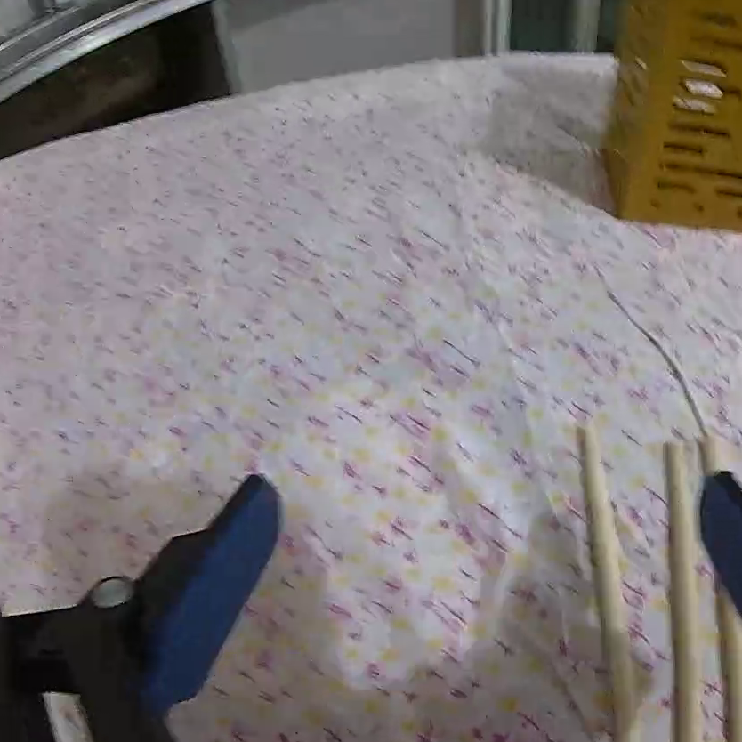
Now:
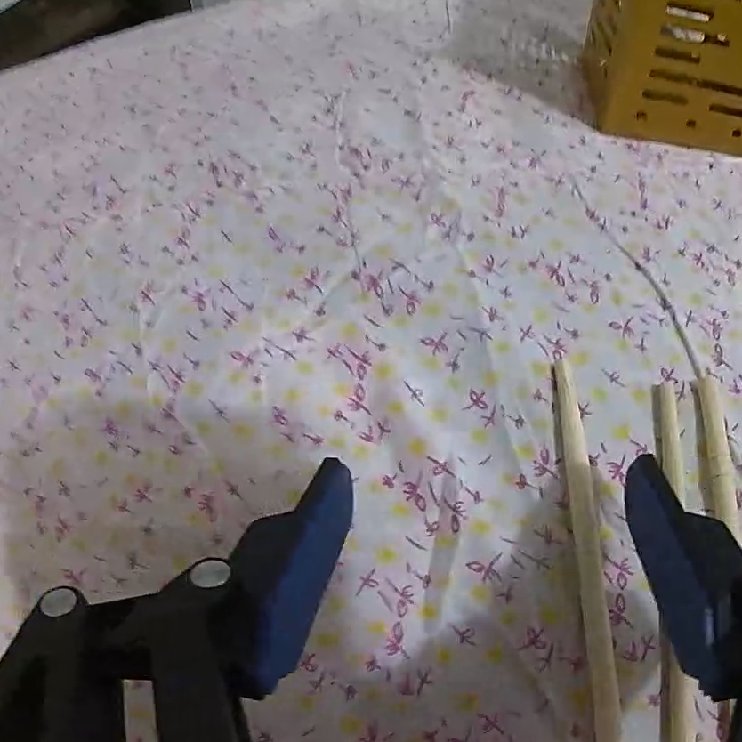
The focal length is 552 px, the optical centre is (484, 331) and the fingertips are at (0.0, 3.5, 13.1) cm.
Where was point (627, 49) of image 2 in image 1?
[641, 144]
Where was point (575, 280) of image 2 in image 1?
[598, 355]
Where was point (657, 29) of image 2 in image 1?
[666, 126]
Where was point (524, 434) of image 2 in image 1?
[556, 485]
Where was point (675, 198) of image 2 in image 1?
[685, 279]
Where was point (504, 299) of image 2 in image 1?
[539, 373]
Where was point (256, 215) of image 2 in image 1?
[322, 299]
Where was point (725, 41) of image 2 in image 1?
[727, 132]
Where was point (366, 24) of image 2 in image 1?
[407, 117]
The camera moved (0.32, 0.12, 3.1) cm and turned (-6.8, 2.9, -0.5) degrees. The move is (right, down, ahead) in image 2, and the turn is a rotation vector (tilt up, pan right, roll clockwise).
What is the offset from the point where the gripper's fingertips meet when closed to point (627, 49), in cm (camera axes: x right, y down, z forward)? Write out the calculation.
In image 1: (641, 144)
Lens distortion: too large to triangulate
Estimated depth ≈ 18.8 cm
Right of the camera ≈ 5.5 cm
Down from the camera ≈ -10.9 cm
Offset = (right, down, depth) − fingertips = (5.5, -10.9, 18.8) − (0.0, 3.5, 13.1) = (5.5, -14.4, 5.7) cm
Would the fingertips close on that exact spot? no
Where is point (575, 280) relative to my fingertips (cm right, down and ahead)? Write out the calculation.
In image 1: (598, 355)
Lens distortion: too large to triangulate
Estimated depth ≈ 17.2 cm
Right of the camera = (x − centre x) × depth / focal length = (575 − 484) × 17.2 / 552 = 2.8 cm
Down from the camera = (y − centre y) × depth / focal length = (280 − 331) × 17.2 / 552 = -1.6 cm
Offset = (right, down, depth) − fingertips = (2.8, -1.6, 17.2) − (0.0, 3.5, 13.1) = (2.8, -5.1, 4.1) cm
Would the fingertips close on that exact spot? no
